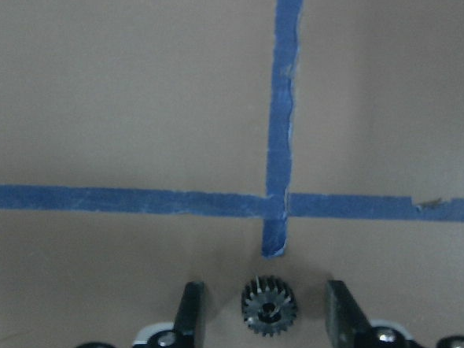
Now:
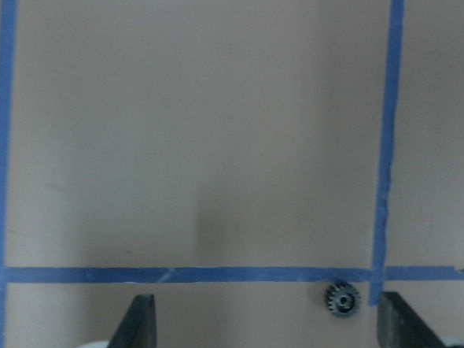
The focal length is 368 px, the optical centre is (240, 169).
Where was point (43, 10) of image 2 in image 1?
out of view
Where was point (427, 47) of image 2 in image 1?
out of view
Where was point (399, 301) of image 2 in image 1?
on the gripper
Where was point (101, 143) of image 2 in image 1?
out of view
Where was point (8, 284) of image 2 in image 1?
out of view
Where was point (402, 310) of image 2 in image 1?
on the gripper
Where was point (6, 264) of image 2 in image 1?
out of view
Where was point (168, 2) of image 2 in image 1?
out of view
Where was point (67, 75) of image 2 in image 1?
out of view
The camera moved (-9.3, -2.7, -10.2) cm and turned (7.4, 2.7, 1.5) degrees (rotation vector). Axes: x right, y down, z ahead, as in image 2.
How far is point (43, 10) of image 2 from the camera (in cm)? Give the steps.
Match in image 1: out of view, so can't triangulate
Depth ≈ 21.6 cm
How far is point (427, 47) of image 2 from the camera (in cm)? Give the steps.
Match in image 1: out of view, so can't triangulate
Depth ≈ 23.8 cm
